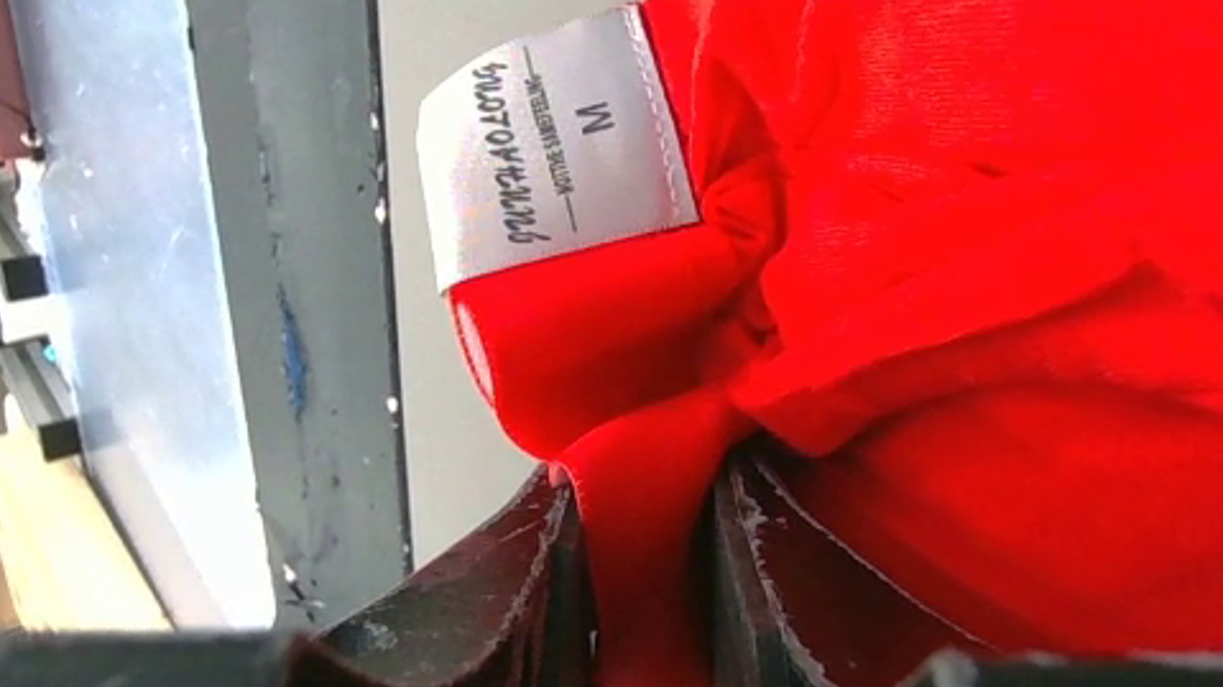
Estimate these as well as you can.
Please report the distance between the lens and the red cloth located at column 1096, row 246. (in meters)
0.095 meters

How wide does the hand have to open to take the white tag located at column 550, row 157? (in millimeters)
35 millimeters

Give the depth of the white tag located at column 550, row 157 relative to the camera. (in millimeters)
132 millimeters

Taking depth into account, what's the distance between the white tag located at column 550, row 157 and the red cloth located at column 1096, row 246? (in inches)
2.7 inches

